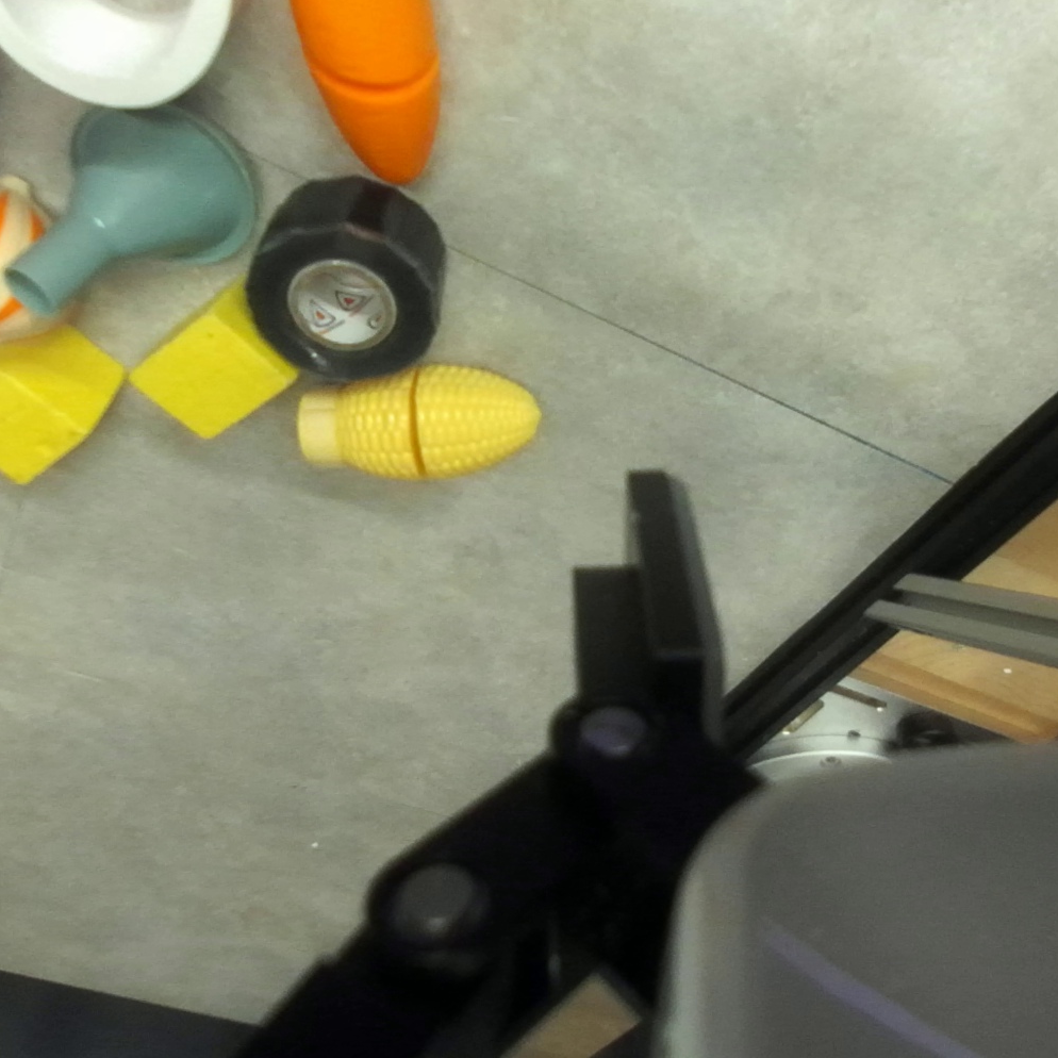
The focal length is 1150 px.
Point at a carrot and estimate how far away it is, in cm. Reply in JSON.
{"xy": [370, 36], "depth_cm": 27.9}
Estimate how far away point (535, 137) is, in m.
0.33
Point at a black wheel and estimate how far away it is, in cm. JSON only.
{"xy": [350, 282], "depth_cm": 33.0}
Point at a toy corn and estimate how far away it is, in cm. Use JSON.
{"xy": [426, 423], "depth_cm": 36.2}
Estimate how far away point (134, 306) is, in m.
0.37
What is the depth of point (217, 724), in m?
0.53
